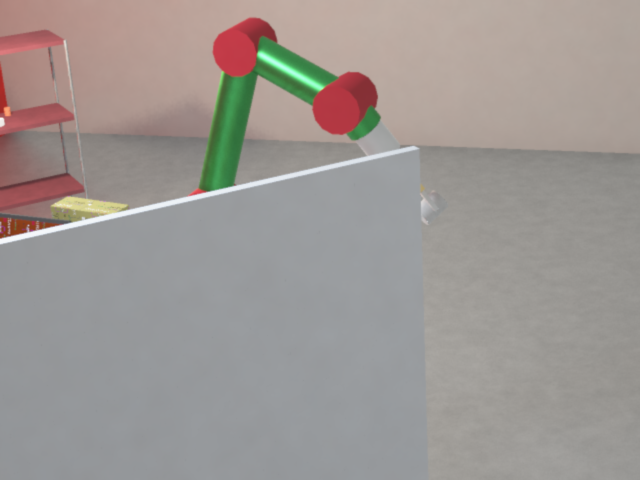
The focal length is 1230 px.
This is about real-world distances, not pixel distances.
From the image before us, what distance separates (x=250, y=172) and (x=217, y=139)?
3050mm

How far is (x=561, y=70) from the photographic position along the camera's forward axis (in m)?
5.672

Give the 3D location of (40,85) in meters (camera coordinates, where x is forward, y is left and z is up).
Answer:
(6.480, 1.475, 0.815)

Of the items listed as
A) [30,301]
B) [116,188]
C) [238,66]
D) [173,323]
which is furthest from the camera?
[116,188]

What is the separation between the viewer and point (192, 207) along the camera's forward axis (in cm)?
205.2

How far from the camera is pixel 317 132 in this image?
6.138m

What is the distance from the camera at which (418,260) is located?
7.569 feet

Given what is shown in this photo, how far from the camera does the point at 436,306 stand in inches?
171.81

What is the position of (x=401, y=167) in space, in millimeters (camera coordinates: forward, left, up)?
(2221, -147, 131)

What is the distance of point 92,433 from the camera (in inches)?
82.86

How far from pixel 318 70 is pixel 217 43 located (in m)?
0.237

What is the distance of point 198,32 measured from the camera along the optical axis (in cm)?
610.8

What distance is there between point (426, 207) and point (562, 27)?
3.217 meters

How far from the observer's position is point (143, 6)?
6.137 meters

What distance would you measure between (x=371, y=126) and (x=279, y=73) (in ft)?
0.752

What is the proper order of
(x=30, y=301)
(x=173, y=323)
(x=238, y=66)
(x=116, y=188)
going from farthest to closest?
(x=116, y=188)
(x=238, y=66)
(x=173, y=323)
(x=30, y=301)

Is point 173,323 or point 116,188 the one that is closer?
point 173,323

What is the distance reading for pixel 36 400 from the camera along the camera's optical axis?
2035mm

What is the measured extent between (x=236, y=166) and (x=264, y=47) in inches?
12.30

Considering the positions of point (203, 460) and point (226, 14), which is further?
point (226, 14)

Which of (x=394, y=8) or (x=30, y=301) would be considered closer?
(x=30, y=301)

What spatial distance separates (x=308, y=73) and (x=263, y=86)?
3.600 metres

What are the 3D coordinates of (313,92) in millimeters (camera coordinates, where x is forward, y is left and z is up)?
(2546, 13, 306)
